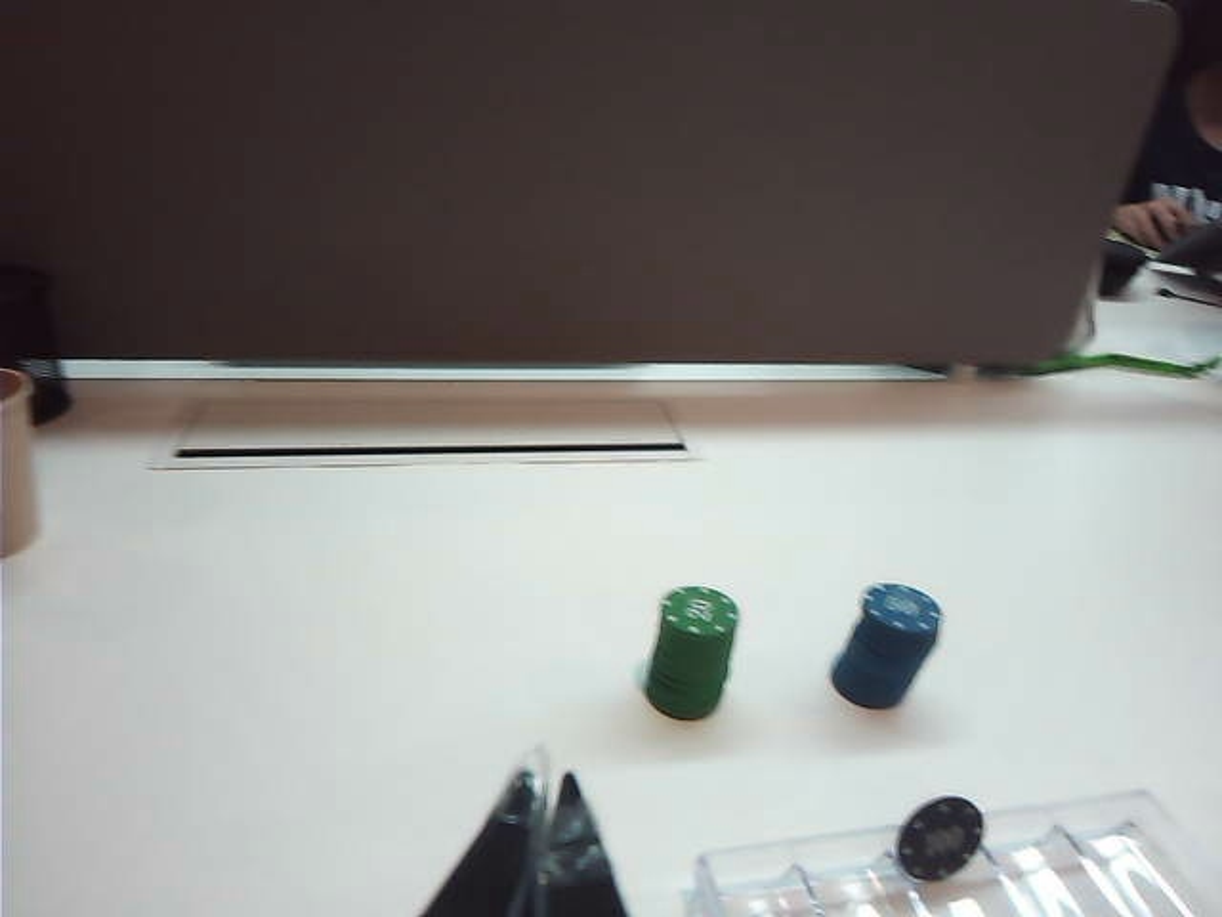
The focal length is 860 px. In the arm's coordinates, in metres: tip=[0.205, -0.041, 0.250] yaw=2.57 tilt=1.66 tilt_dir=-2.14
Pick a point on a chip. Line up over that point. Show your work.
Chip: at (940, 837)
Where the gripper would land: below the picture
Error right in the picture ≈ 0.139 m
Error up in the picture ≈ 0.185 m
Picture right, in the arm's axes = (cos(yaw), sin(yaw)) = (cos(2.57), sin(2.57)) = (-0.841, 0.541)
Picture up, in the arm's axes = (-sin(yaw), cos(yaw)) = (-0.541, -0.841)
Move = error right × picture right + error up × picture up = 0.139 × (-0.841, 0.541) + 0.185 × (-0.541, -0.841) = (-0.217, -0.080) m
Target = tip + move = (0.205, -0.041) + (-0.217, -0.080) = (-0.012, -0.121) m
Distance to move = √((-0.217)² + (-0.080)²) = 0.231 m
Lined up already (within 0.02 m)? 0.231 ≥ 0.02, so no
